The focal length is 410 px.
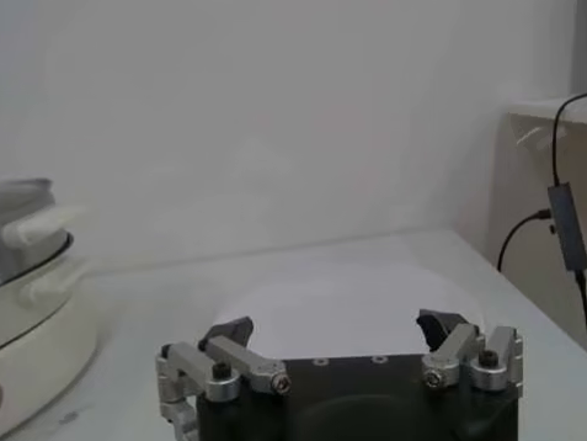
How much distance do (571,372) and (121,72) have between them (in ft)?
2.46

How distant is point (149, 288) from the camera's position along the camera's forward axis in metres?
0.70

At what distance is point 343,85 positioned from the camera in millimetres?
696

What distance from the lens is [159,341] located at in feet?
1.77

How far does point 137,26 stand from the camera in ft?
2.17

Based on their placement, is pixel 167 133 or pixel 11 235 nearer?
pixel 11 235

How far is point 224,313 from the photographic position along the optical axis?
567 mm

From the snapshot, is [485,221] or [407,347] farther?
[485,221]

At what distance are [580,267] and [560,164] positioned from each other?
0.775ft

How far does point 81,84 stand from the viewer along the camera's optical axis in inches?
27.29

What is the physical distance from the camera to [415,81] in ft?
2.28

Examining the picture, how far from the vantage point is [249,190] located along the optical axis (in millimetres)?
757

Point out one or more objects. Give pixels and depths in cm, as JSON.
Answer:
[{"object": "plate", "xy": [348, 296], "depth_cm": 56.9}]

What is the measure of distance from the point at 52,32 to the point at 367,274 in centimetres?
62.8

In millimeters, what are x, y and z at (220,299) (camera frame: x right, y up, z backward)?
(-110, -122, -626)

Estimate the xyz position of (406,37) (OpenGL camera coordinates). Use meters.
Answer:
(0.190, 0.305, -0.672)

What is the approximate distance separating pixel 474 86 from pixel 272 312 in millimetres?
521

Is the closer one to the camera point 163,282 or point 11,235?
point 11,235
